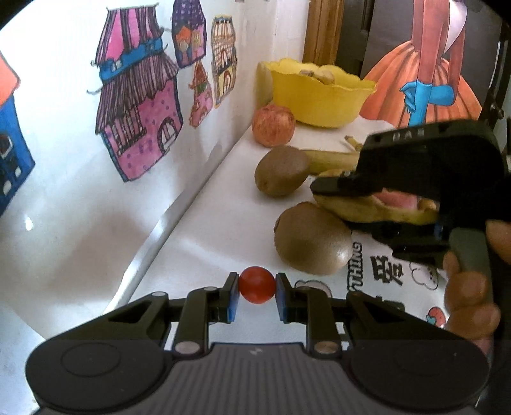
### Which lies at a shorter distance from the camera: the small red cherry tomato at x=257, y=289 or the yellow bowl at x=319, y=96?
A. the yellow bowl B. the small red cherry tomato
B.

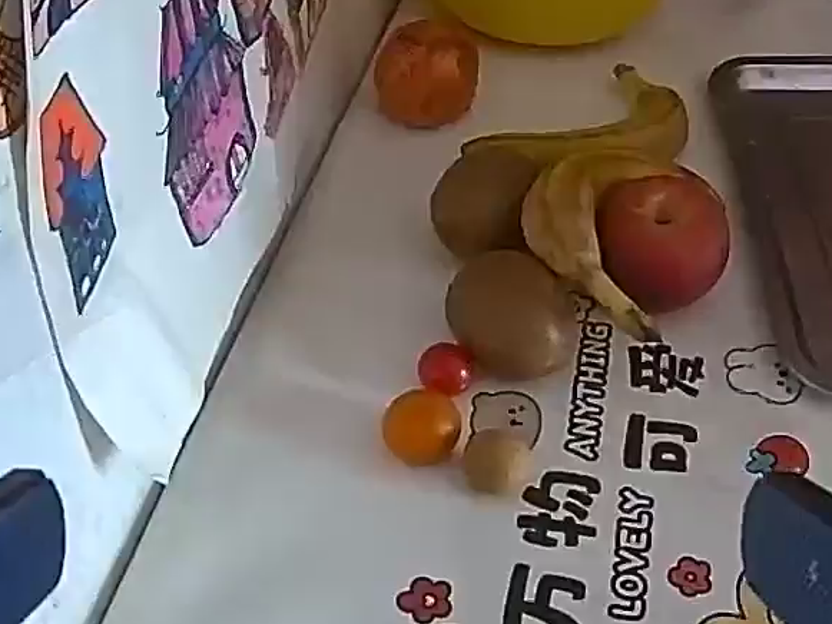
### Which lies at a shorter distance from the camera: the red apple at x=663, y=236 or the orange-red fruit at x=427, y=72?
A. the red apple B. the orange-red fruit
A.

